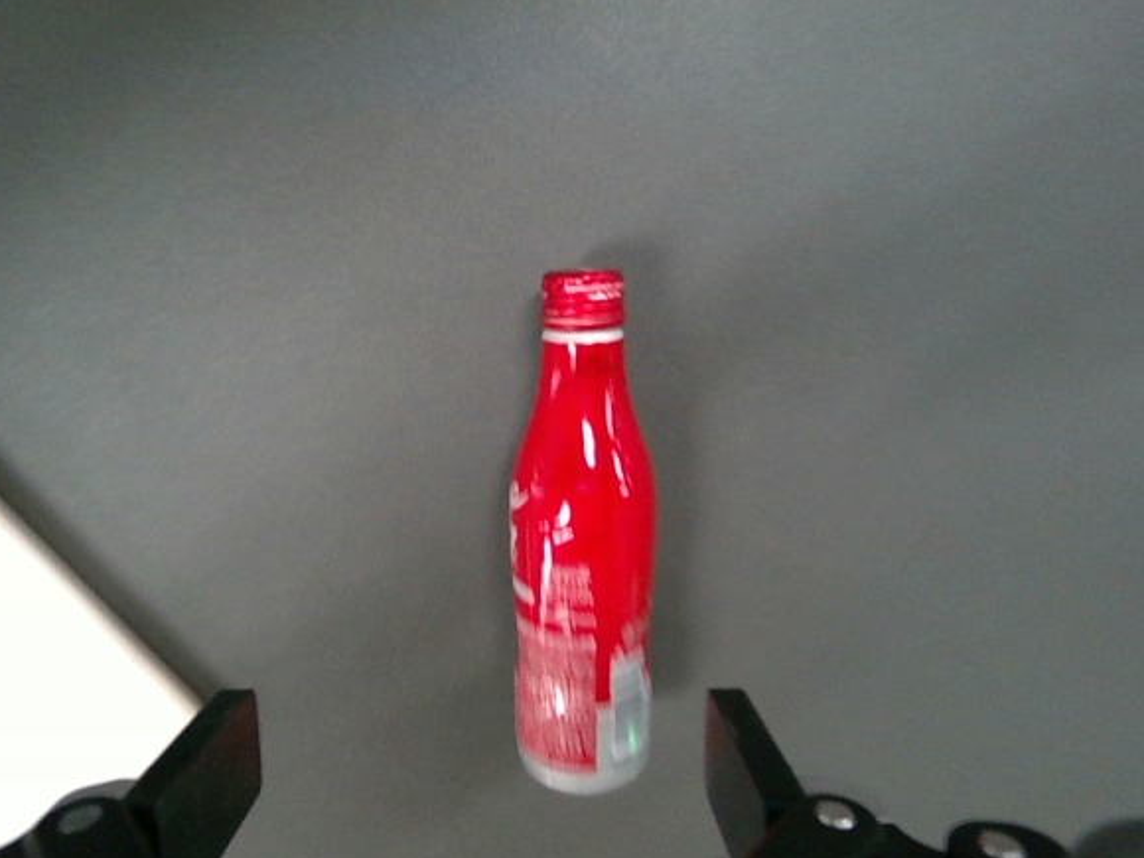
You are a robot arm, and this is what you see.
Query: What depth does the camera see the bottle at pixel <580, 496> at? In inches, please. Roughly is fine.
Result: 10
Query: the bottle at pixel <580, 496> how wide
In inches, please. Roughly is fine.
Result: 2
Query: How long is the bottle at pixel <580, 496>, measured along its longest visible side? In inches, please. Roughly is fine.
Result: 7
